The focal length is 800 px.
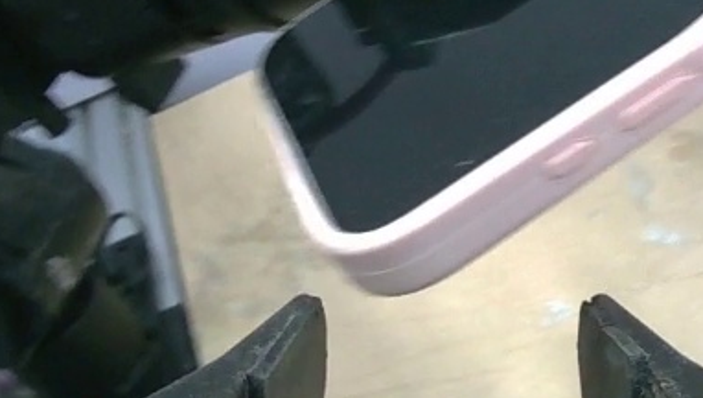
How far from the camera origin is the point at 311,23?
0.157 meters

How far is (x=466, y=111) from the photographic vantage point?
11.8 centimetres

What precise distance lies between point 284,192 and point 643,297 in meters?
0.244

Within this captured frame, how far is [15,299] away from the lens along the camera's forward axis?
0.348 meters

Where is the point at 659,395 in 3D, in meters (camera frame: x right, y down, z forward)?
(0.036, 0.023, 0.090)

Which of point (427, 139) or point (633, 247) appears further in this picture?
point (633, 247)

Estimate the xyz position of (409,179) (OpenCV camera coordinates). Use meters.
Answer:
(0.009, -0.003, 0.114)

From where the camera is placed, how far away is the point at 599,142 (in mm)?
107

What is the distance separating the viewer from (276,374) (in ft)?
0.357

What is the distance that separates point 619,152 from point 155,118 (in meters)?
0.572

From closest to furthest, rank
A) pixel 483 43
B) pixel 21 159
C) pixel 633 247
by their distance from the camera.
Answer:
pixel 483 43
pixel 21 159
pixel 633 247

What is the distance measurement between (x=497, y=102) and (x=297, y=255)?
373 millimetres

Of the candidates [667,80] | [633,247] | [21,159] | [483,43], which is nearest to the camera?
[667,80]

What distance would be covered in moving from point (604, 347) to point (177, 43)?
6.31 inches

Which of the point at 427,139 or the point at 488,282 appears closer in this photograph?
the point at 427,139

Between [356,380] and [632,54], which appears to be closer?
[632,54]

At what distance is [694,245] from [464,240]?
1.044ft

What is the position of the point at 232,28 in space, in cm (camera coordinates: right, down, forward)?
(-3.1, -4.6, 22.5)

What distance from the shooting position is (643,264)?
389 millimetres

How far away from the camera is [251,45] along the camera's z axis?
66.3 centimetres

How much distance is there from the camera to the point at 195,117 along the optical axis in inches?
24.67

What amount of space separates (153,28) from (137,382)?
0.829 feet

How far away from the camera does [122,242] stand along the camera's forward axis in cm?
53.1
